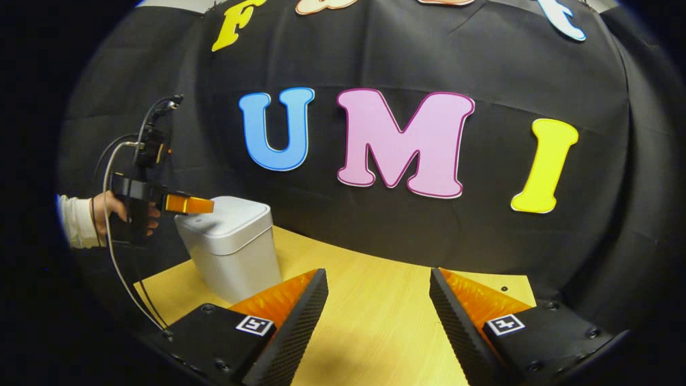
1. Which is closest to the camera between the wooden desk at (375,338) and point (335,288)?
Weighing the wooden desk at (375,338) against point (335,288) for camera distance, the nearer is the wooden desk at (375,338).
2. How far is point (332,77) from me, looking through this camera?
From where the picture was taken, point (332,77) is about 54.7 cm away.
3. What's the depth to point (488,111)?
The scene depth at point (488,111) is 40.2 cm.
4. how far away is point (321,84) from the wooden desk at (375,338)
The wooden desk at (375,338) and point (321,84) sit about 81.2 cm from each other.
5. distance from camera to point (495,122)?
From the viewpoint of this photo, point (495,122) is 40.5 cm away.
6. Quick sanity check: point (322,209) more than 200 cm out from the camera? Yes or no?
no
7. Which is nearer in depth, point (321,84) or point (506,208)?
Between point (321,84) and point (506,208), the one closer to the camera is point (506,208).
